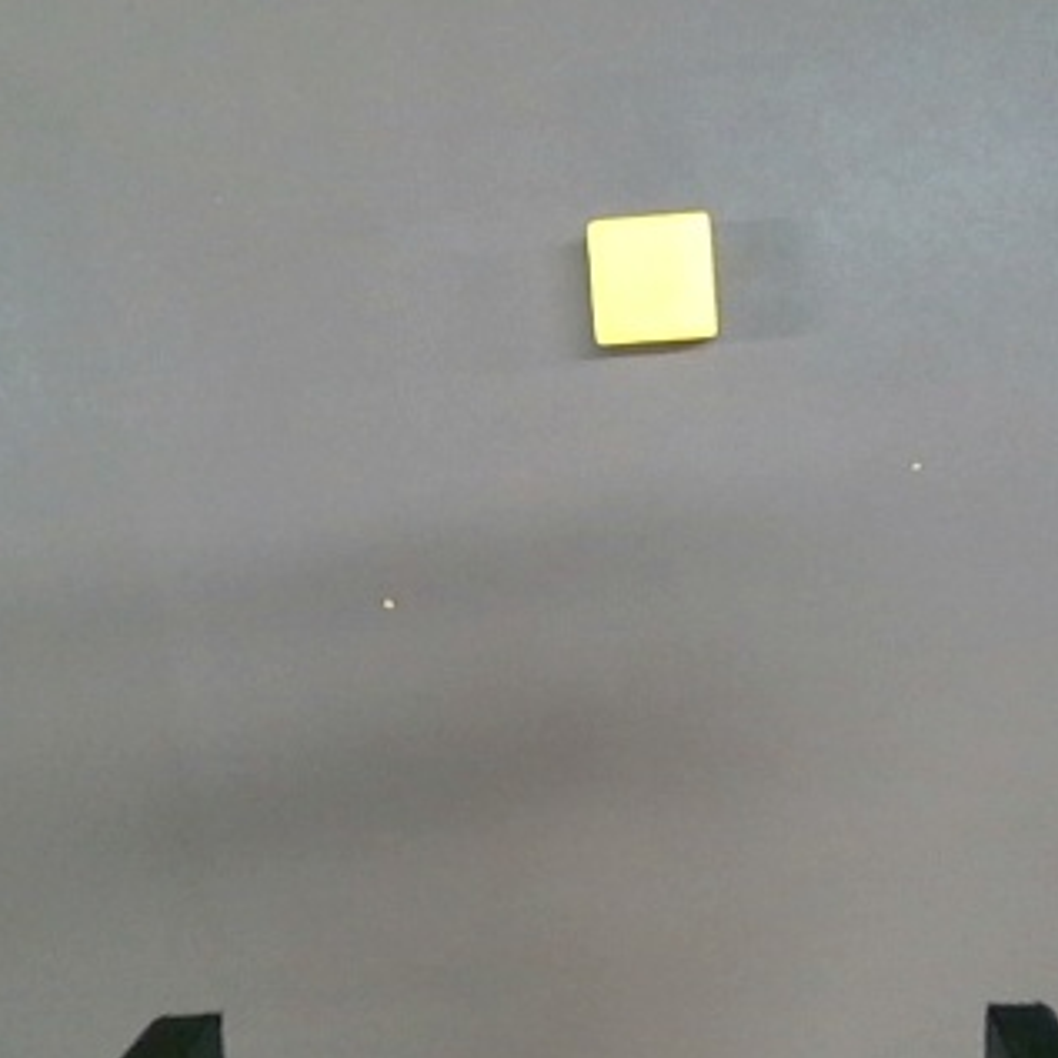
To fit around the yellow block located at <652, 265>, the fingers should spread 4.9 cm.
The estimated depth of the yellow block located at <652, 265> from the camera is 52.3 cm.
